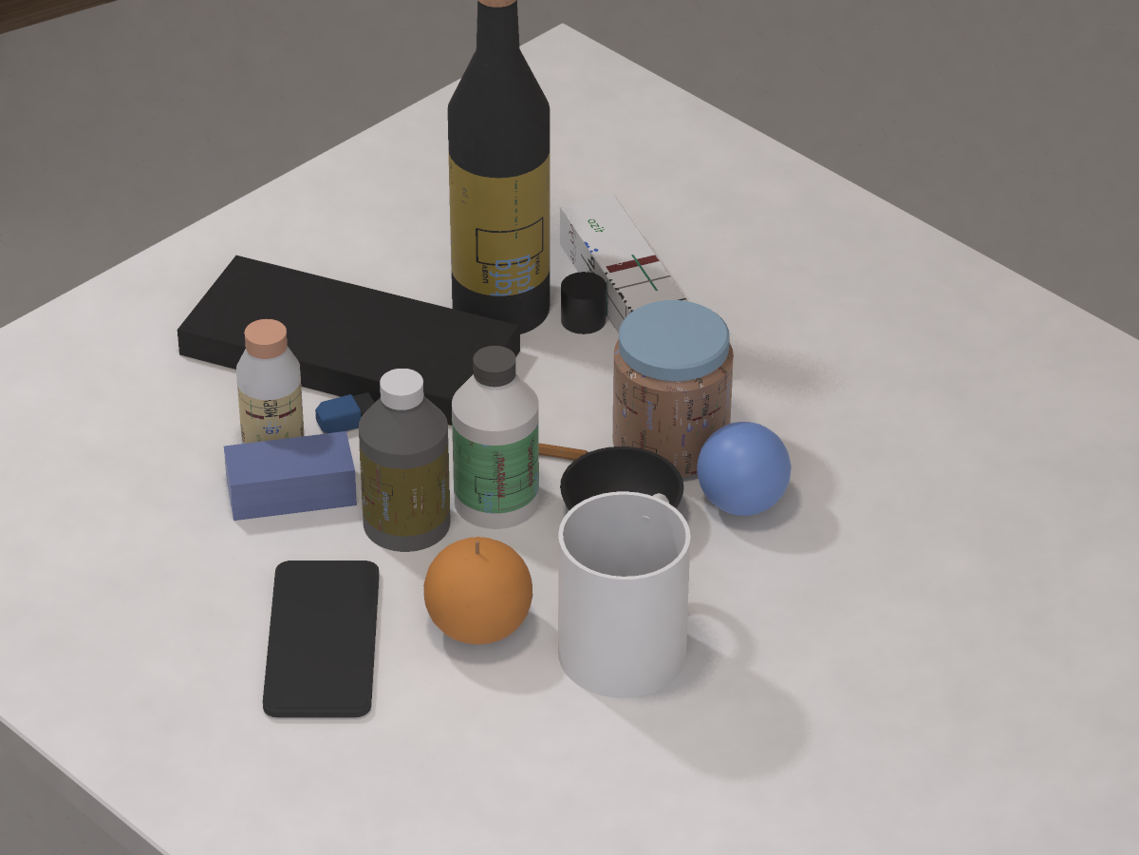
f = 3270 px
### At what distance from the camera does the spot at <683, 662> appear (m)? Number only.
2.24

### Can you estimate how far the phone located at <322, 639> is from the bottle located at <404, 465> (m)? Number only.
0.13

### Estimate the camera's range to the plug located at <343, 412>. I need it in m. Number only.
2.42

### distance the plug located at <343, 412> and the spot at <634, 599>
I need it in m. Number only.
0.36

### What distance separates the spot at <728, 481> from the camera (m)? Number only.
2.32

